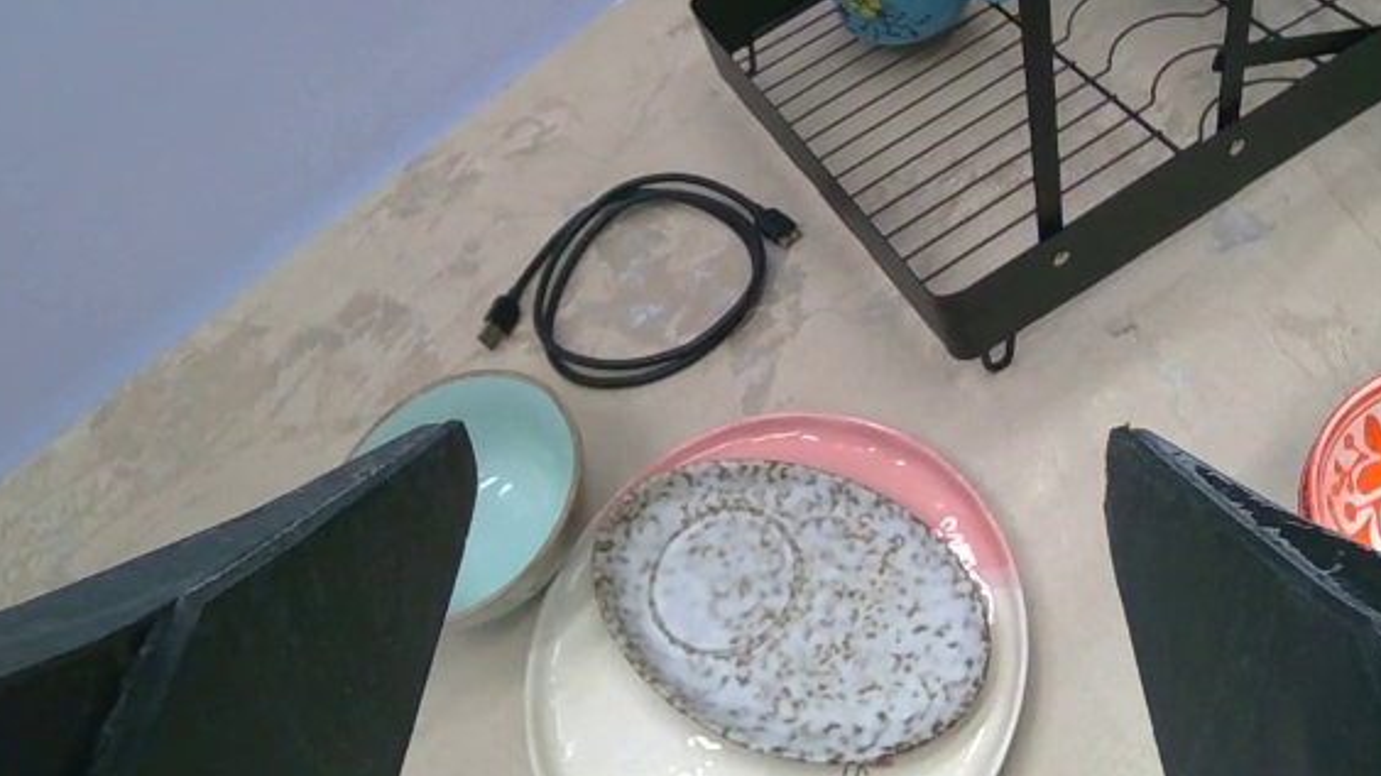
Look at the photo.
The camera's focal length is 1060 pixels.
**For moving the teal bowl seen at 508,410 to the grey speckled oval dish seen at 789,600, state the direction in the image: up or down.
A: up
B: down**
B

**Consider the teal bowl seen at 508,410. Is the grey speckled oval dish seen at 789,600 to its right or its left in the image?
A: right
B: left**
A

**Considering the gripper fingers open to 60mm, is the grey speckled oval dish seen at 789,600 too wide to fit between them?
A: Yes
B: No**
A

